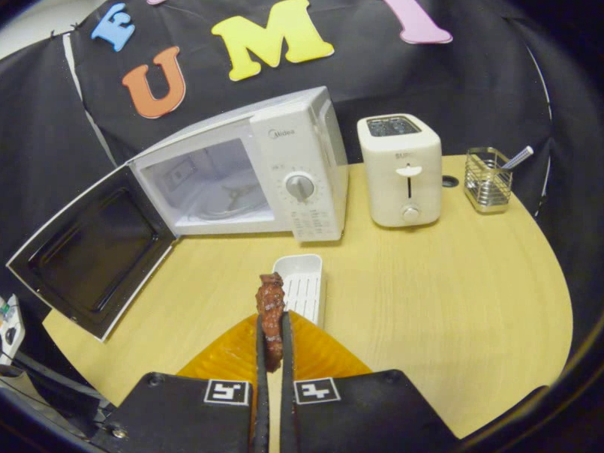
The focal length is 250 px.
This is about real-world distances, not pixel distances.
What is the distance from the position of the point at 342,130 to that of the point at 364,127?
31.1 centimetres

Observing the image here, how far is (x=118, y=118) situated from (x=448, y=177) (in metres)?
1.283

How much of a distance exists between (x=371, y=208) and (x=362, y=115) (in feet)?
1.378

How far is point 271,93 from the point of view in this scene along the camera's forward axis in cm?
64.9

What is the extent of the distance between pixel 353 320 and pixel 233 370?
237 millimetres

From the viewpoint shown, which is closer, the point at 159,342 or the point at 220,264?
the point at 159,342

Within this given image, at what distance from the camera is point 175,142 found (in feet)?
1.162

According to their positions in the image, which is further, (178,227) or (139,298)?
(178,227)

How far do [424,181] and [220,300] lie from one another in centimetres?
39.3

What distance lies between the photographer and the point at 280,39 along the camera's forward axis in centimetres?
51.4

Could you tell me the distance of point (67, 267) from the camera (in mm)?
264

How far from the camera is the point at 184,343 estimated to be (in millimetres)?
293

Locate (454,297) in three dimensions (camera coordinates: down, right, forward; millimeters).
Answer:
(107, 210, 264)

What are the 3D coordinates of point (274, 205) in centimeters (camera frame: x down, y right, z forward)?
(-4.1, -4.7, 41.6)

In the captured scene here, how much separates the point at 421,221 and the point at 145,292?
558 millimetres

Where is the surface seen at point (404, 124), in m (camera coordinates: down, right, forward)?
(-0.227, 0.213, 0.411)

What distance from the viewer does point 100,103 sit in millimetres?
681

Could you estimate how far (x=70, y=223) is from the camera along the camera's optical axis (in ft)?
0.911

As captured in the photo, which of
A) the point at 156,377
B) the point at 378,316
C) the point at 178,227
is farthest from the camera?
the point at 178,227

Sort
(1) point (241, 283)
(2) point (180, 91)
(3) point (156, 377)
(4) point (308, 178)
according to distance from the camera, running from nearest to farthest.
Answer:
(3) point (156, 377) → (4) point (308, 178) → (1) point (241, 283) → (2) point (180, 91)

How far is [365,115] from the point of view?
2.112ft

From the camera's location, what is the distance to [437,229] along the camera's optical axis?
0.385 m

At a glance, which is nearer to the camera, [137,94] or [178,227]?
[178,227]
